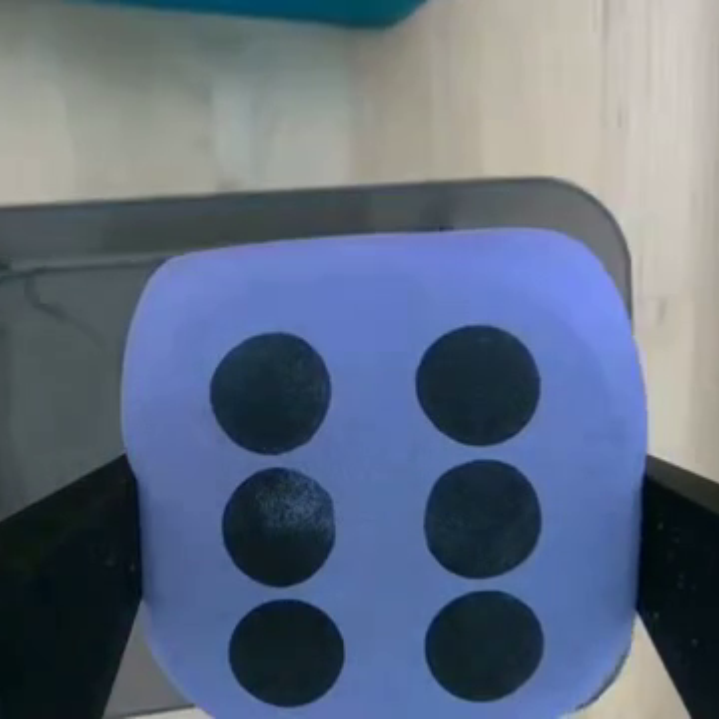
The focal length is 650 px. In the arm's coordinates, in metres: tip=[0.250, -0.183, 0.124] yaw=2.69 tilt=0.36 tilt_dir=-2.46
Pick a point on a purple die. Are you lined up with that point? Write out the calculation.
Purple die: at (384, 480)
Spot straight below the gripper: (376, 472)
Offset right in the picture ≈ -0.004 m
Offset up in the picture ≈ 0.004 m
Picture right, in the arm's axes = (cos(yaw), sin(yaw)) = (cos(2.69), sin(2.69)) = (-0.900, 0.436)
Picture up, in the arm's axes = (-sin(yaw), cos(yaw)) = (-0.436, -0.900)
Move = offset right * picture right + offset up * picture up = -0.004 * (-0.900, 0.436) + 0.004 * (-0.436, -0.900) = (0.002, -0.005) m
Target = tip + move = (0.250, -0.183) + (0.002, -0.005) = (0.252, -0.188) m
Length of the move = sqrt(0.002^2 + (-0.005)^2) = 0.005 m
Lined up (within 0.02 m)? 0.005 < 0.02, so yes
